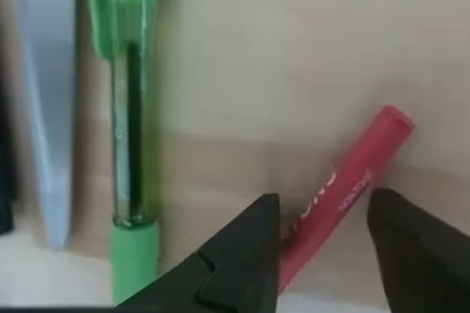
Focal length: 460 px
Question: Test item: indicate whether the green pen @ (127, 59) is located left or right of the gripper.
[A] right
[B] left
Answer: B

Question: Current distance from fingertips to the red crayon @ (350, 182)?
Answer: 16 millimeters

